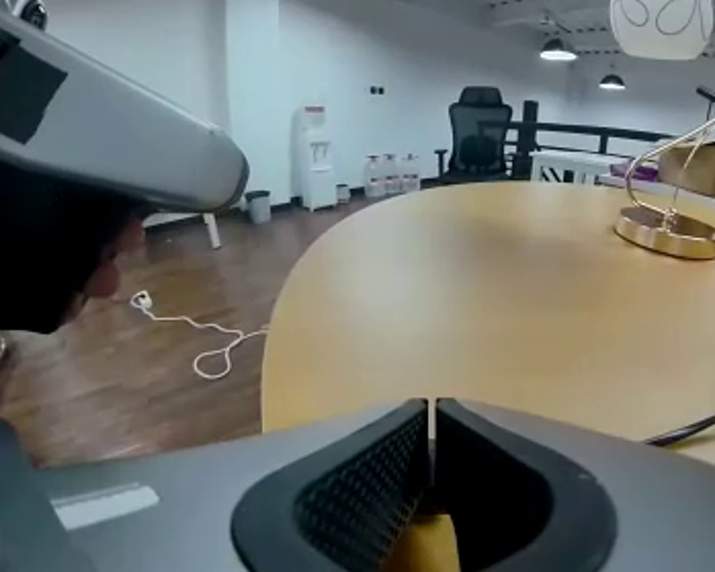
Q: I'm trying to figure out how much farther back the globe at pixel (664, 9) is than the spot at pixel (664, 415). Any idea? In m, please.
A: 0.04 meters
Q: Who is nearer to the camera, the spot at pixel (318, 89) or the spot at pixel (265, 361)?
A: the spot at pixel (265, 361)
Q: need distance the spot at pixel (265, 361) to the globe at pixel (664, 9)
In m, please.
A: 0.49 meters
Q: which one closer to camera, the spot at pixel (271, 384) or the spot at pixel (425, 87)?
A: the spot at pixel (271, 384)
